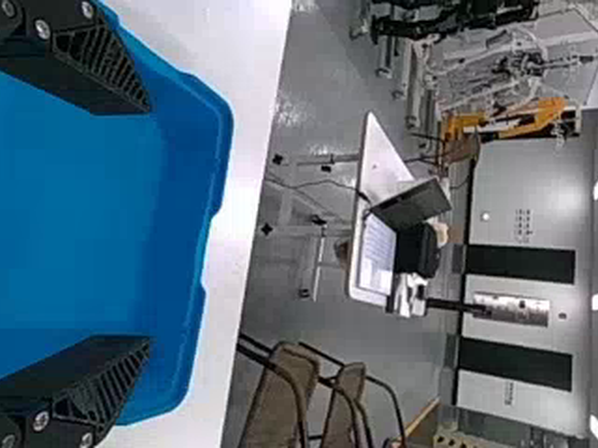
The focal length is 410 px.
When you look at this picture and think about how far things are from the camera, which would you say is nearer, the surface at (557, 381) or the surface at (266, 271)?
The surface at (266, 271) is closer.
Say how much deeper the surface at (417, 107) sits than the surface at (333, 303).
1.68 m.
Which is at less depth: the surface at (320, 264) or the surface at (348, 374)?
Going with the surface at (348, 374).
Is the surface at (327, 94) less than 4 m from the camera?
Yep.
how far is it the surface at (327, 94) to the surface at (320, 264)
About 1.13 m, straight-line.
